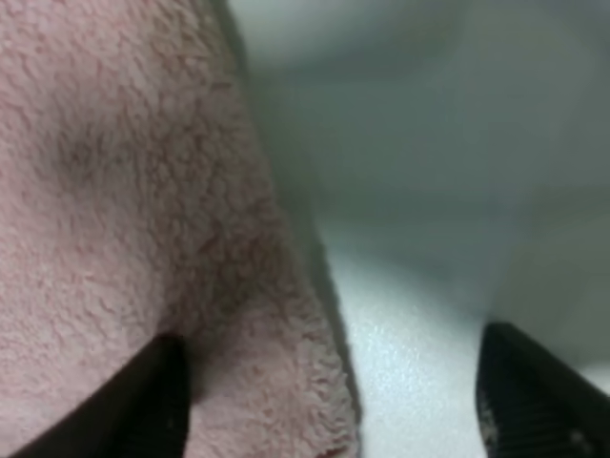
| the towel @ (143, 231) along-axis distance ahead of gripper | 0.8 cm |
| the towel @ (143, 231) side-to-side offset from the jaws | 3.7 cm to the left |
